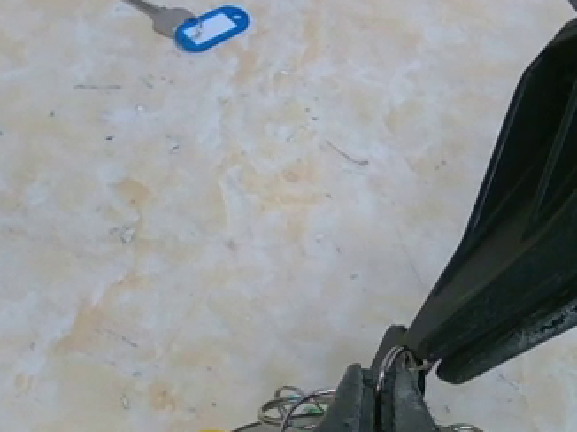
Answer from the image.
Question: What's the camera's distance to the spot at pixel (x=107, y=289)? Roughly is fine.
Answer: About 13 in.

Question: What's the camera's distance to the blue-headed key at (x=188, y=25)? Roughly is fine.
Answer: About 17 in.

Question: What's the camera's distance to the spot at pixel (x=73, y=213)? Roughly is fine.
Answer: About 14 in.

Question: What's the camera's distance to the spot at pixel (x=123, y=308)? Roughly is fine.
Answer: About 13 in.

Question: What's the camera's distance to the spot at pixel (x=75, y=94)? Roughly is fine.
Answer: About 16 in.

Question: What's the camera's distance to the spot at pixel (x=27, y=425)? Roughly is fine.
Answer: About 11 in.

